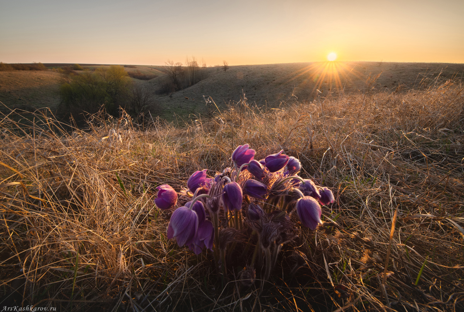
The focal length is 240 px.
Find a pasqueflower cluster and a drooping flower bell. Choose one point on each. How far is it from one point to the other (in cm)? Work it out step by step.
Pasqueflower cluster: at (245, 208), depth ≈ 29.3 cm
Drooping flower bell: at (183, 225), depth ≈ 27.4 cm
Difference across the image ≈ 7.4 cm
Depth difference = 29.3 - 27.4 = 1.9 cm
Distance = √(difference across the image² + depth difference²) = √(7.4² + 1.9²) = 7.6 cm
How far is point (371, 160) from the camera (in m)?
0.351
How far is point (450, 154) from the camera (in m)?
0.357
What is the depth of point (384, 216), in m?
0.316
